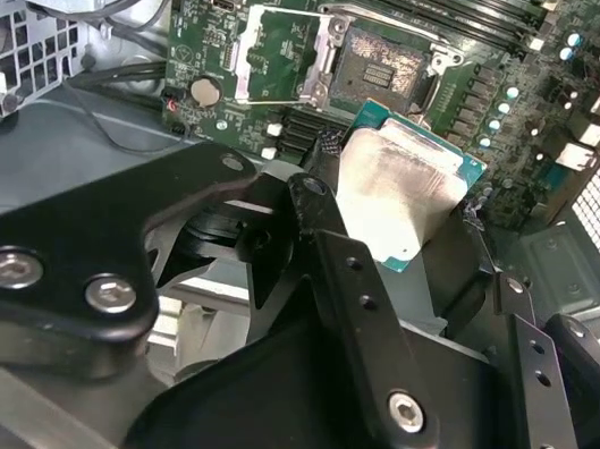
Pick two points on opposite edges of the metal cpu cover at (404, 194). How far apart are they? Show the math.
Physical size ≈ 3.9 cm
Edge pixels: (342, 153), (443, 220)
Size in the image = √((443 − 342)² + (220 − 153)²) = 121 px
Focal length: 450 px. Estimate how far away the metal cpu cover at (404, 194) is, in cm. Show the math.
Distance from the camera = focal length × physical size / size in the image = 450 × 3.9 / 121 = 14.5 cm
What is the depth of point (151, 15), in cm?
30.8
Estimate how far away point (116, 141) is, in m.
0.312
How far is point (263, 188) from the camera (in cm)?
11.1
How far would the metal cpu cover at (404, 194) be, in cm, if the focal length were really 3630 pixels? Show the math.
Distance from the camera = focal length × physical size / size in the image = 3630 × 3.9 / 121 = 117.0 cm
